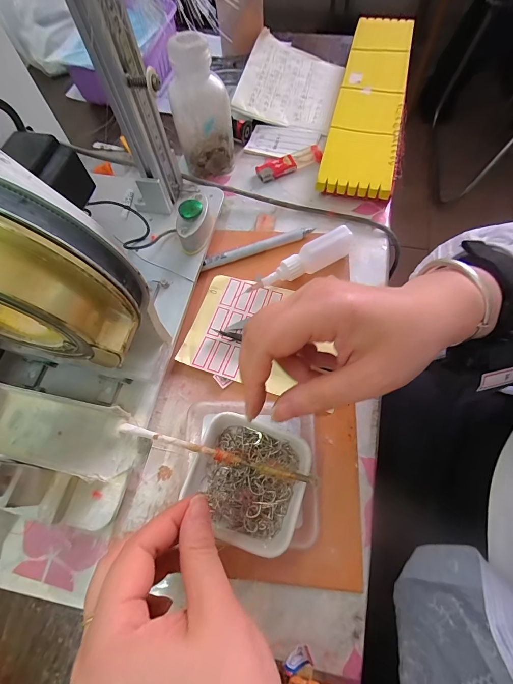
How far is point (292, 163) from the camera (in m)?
0.394
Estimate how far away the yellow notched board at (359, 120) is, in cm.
40.7
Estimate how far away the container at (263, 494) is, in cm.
24.7
